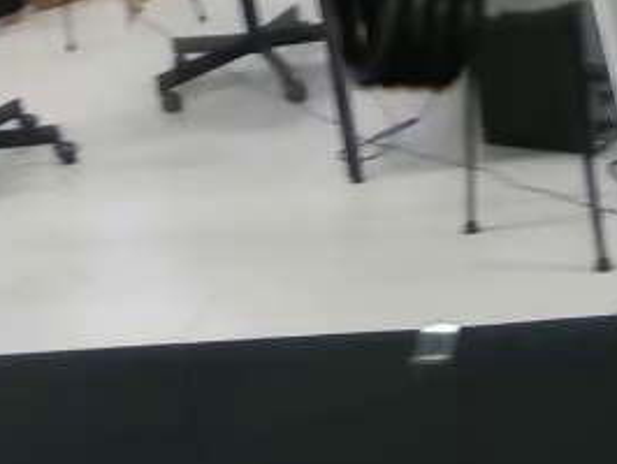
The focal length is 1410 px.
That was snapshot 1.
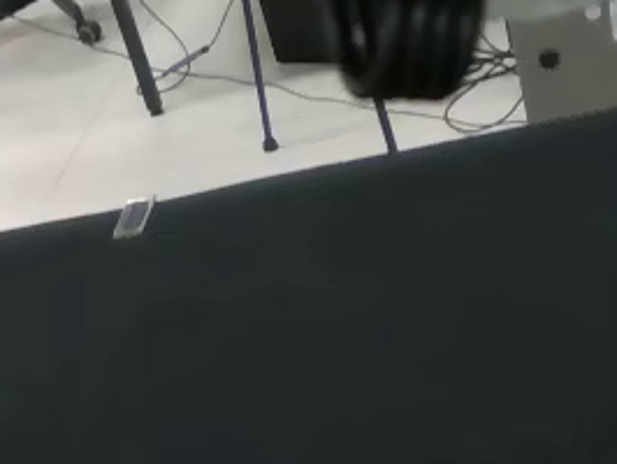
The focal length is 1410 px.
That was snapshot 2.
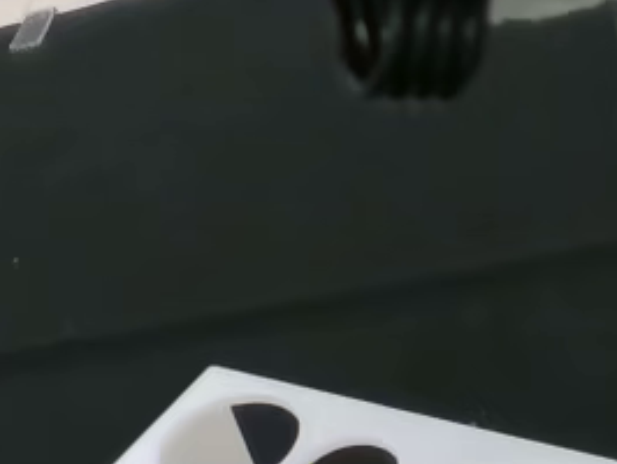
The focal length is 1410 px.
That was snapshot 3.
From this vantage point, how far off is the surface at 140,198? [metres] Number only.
0.60
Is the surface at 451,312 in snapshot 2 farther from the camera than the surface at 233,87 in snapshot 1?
No.
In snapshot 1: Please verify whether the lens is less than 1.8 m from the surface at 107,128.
No.
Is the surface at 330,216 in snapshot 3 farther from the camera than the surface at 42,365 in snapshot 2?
No.
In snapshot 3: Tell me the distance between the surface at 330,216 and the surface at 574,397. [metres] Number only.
0.16
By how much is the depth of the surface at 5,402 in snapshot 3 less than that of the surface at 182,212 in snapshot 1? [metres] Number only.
2.76
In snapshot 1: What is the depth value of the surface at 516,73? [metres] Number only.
3.06
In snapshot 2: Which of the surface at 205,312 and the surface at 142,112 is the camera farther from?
surface at 142,112
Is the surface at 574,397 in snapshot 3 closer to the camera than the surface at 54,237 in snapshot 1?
Yes.
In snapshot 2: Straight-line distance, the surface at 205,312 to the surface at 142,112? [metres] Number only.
2.59
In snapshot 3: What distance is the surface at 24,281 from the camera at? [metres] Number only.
0.57
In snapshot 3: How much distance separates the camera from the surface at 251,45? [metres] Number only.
0.70
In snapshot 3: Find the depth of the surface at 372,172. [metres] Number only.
0.56
